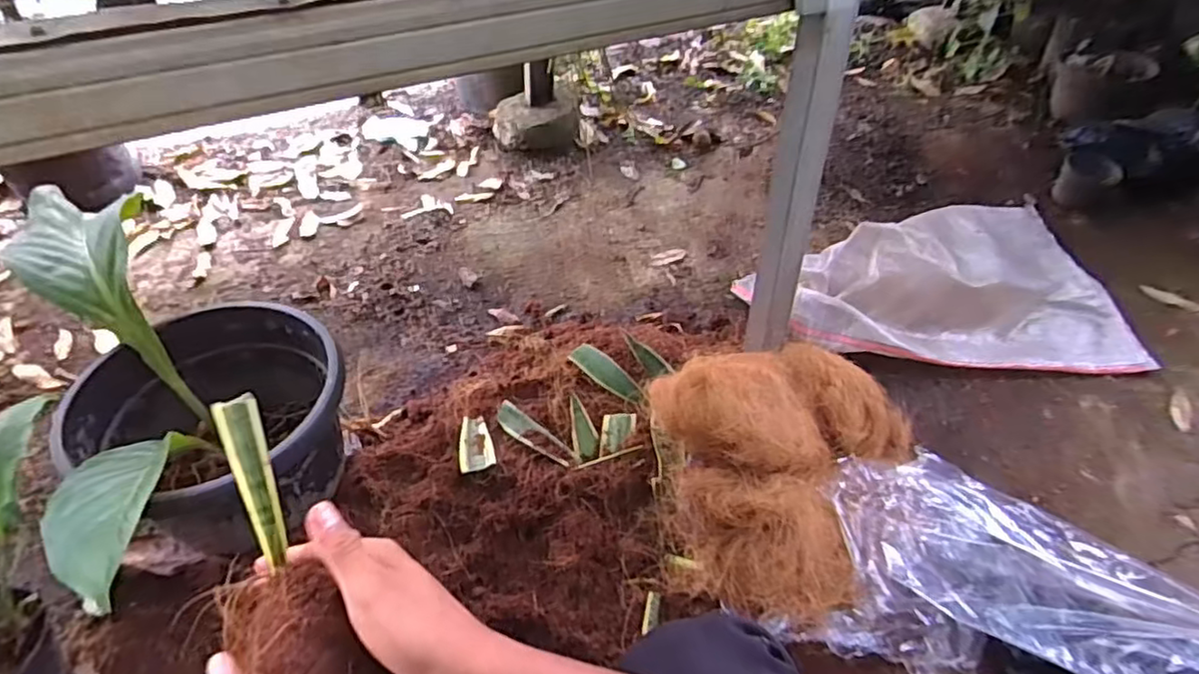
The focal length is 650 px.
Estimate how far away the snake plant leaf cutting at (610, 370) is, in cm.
112.5
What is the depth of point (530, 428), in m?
1.038
